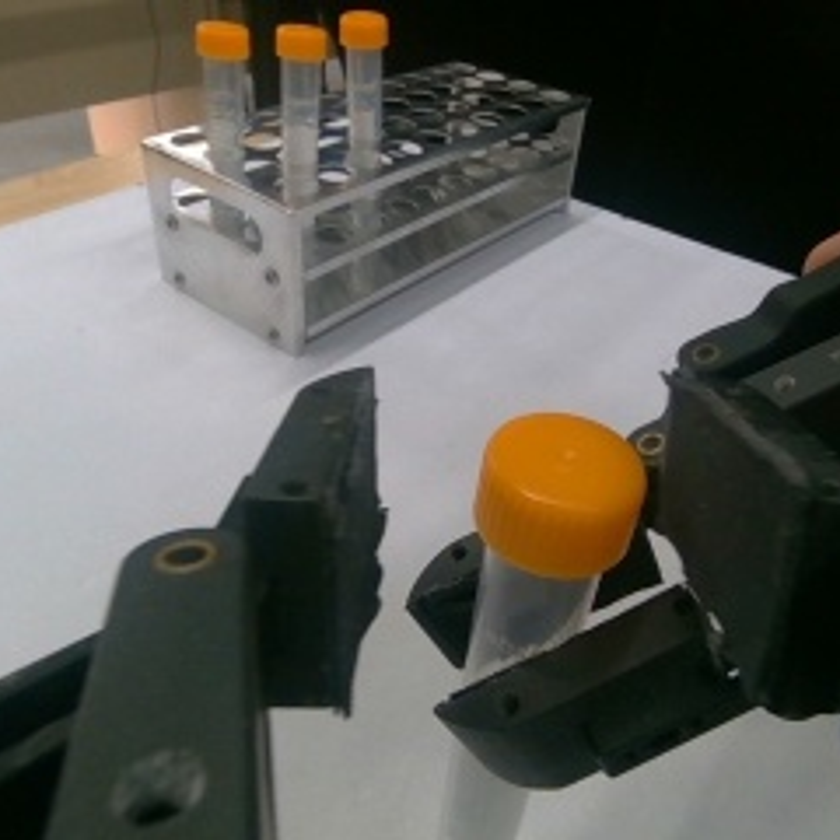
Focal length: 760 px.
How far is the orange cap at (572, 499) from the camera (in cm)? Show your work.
Real size ≈ 2.0 cm
Edge pixels: (482, 477), (638, 516)
Apparent size = √((638 − 482)² + (516 − 477)²) = 161 px
Distance from the camera = focal length × real size ÷ apparent size = 760 × 2.0 ÷ 161 = 9.4 cm
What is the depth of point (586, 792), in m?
0.210
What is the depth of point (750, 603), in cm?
7.9
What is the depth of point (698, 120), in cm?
98.8
